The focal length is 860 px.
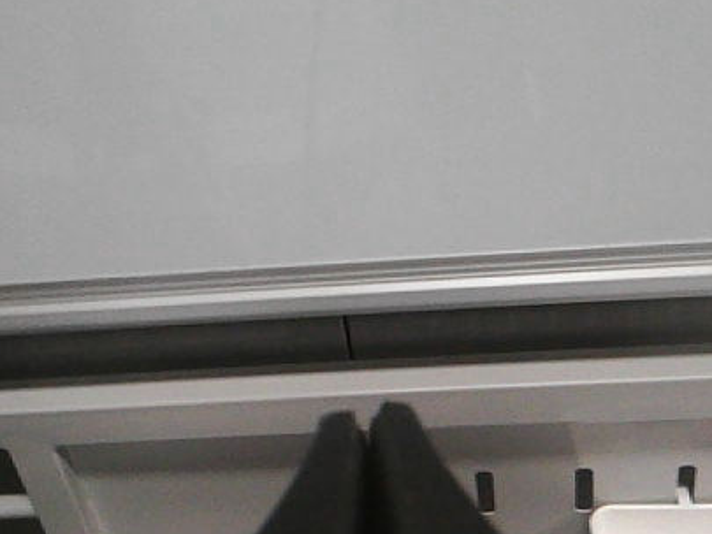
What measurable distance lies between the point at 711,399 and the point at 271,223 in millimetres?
177

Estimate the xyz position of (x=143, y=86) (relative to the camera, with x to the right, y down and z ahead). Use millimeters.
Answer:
(-67, -57, 272)

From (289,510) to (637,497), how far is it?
32.5 cm

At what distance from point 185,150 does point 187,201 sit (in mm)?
19

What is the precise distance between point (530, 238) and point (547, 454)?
112mm

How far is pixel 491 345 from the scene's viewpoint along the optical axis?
330 millimetres

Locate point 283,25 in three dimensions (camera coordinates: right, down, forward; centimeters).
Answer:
(-2.2, -7.3, 25.9)

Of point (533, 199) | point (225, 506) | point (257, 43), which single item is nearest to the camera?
point (257, 43)

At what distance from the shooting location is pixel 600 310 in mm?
313

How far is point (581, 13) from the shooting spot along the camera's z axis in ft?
0.825

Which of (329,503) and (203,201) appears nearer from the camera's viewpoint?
(329,503)

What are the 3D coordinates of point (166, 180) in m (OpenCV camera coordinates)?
(-0.064, -0.029, 0.289)

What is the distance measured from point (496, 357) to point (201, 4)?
170 millimetres

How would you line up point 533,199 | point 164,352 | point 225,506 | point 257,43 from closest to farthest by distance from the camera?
point 257,43 → point 533,199 → point 164,352 → point 225,506

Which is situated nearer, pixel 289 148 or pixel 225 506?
pixel 289 148

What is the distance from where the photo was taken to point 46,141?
285mm

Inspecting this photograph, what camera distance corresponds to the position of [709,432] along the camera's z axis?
0.348m

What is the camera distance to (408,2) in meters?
0.253

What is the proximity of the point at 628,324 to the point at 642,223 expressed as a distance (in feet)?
0.149

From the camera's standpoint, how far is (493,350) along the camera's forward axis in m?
0.332

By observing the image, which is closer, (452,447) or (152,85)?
(152,85)

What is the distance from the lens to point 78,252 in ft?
1.010

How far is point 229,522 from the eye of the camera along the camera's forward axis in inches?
15.34
